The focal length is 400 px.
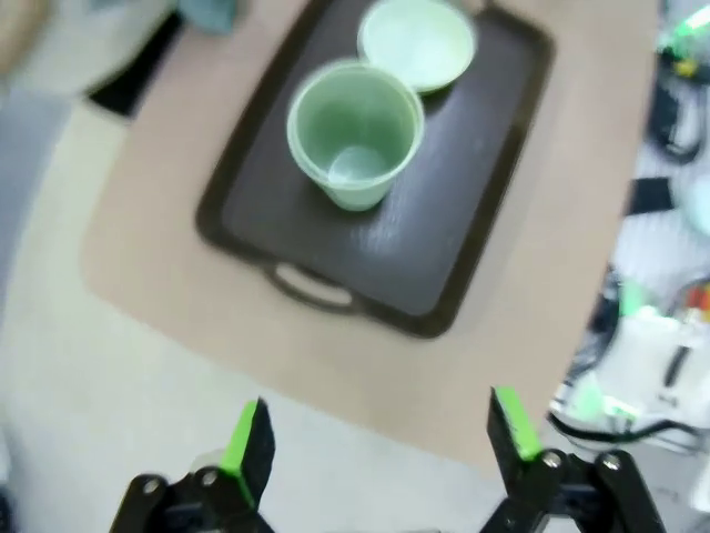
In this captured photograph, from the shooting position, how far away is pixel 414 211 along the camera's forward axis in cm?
41.1

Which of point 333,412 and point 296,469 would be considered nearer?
point 333,412

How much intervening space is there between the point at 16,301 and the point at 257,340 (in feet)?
5.299

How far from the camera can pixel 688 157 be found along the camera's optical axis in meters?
0.545

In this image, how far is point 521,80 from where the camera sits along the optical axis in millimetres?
409

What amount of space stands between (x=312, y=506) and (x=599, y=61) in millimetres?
1362

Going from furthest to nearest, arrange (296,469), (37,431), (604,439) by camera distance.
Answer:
(37,431), (296,469), (604,439)

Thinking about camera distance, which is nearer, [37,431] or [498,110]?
[498,110]

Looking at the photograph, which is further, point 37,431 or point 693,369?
point 37,431

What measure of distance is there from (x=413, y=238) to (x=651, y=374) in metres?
0.374

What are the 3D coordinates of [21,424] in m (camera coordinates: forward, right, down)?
(1.286, -1.518, 0.691)

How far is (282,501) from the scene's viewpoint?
3.820 feet

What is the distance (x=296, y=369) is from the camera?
414mm

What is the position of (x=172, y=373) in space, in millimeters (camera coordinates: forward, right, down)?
(1273, -632, 348)

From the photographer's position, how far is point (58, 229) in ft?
4.236

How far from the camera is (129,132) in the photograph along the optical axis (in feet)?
1.367

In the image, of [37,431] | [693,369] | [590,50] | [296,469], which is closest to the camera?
[693,369]

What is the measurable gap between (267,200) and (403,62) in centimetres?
19.9

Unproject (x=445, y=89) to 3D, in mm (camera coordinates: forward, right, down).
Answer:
(410, 100, -204)

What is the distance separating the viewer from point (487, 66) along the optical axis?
0.409 meters

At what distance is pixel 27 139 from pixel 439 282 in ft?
6.139

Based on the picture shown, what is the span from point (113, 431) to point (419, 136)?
5.159ft

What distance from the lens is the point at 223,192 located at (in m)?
0.407
